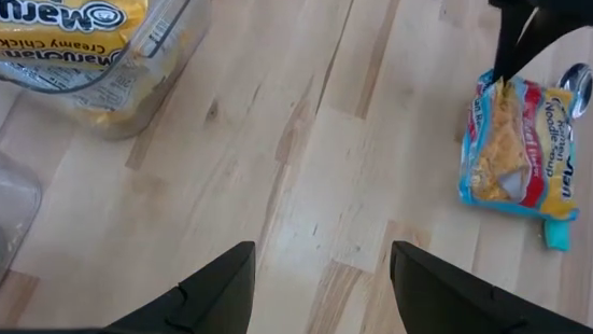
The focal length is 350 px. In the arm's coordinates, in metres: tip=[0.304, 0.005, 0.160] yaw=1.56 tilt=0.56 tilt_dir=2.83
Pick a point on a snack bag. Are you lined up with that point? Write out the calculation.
Snack bag: pixel (518, 151)
Where the gripper would land: (269, 258)
Gap right in the image ≈ 0.202 m
Gap up in the image ≈ 0.086 m
Image right, in the arm's axes = (cos(yaw), sin(yaw)) = (cos(1.56), sin(1.56)) = (0.011, 1.000)
Image up, in the arm's axes = (-sin(yaw), cos(yaw)) = (-1.000, 0.011)
Move = gap right * image right + gap up * image up = 0.202 * (0.011, 1.000) + 0.086 * (-1.000, 0.011) = (-0.084, 0.203) m
Target = tip + move = (0.304, 0.005) + (-0.084, 0.203) = (0.220, 0.208) m
Length of the move = sqrt((-0.084)^2 + 0.203^2) = 0.220 m
Lined up (within 0.02 m)? 0.220 >= 0.02, so no
